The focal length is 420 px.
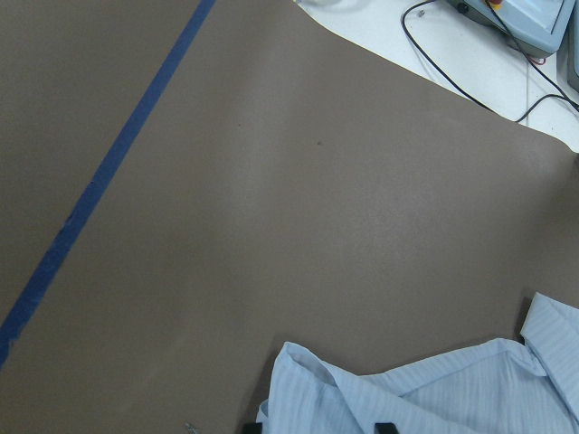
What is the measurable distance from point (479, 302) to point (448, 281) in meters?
0.028

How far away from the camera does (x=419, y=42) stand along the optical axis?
562 millimetres

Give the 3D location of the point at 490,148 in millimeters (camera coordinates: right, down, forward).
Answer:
(177, -62, 370)

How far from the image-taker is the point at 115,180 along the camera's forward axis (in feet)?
0.835

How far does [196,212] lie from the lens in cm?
26.3

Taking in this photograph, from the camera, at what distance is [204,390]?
22.5 cm

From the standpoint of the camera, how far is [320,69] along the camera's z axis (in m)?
0.343

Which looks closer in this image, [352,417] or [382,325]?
[352,417]

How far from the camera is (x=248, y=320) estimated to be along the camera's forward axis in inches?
9.71

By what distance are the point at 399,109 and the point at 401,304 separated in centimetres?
16.6

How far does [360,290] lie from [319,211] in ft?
0.198

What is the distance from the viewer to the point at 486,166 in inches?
14.14

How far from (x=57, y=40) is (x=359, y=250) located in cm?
24.7

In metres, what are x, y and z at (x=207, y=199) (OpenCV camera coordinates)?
(-0.052, -0.013, 0.268)

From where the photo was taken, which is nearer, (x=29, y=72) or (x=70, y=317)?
(x=70, y=317)

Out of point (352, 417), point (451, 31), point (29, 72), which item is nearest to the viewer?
point (352, 417)

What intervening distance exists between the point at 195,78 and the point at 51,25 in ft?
0.328

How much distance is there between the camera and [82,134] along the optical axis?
0.260 metres

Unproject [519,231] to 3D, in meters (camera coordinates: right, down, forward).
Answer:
(0.187, 0.009, 0.342)

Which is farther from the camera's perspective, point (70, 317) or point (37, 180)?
point (37, 180)

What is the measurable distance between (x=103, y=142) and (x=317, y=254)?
15.2 centimetres

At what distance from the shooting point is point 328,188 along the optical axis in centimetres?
30.1

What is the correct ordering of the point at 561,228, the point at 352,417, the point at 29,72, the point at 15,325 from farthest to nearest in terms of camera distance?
the point at 561,228, the point at 29,72, the point at 352,417, the point at 15,325
